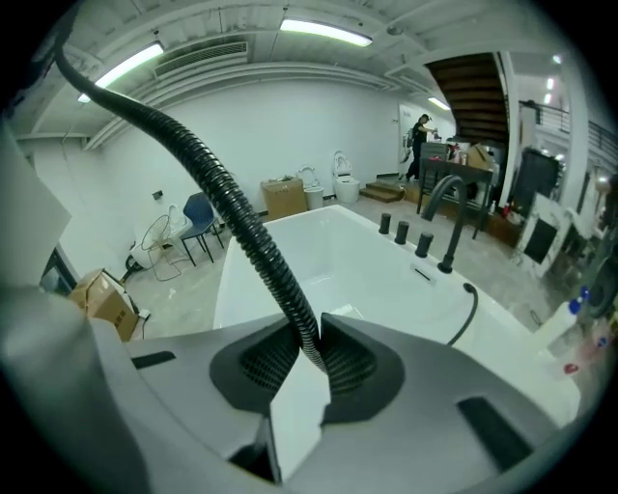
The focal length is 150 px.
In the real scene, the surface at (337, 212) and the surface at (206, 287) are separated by 1.47 meters, point to point.
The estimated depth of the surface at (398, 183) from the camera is 2.78 meters.
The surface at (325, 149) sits 2.55 meters from the camera.
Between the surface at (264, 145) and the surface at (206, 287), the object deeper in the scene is the surface at (264, 145).
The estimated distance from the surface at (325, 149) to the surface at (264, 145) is 1.18 meters.
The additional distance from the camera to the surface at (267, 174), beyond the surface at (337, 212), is 1.52 meters.
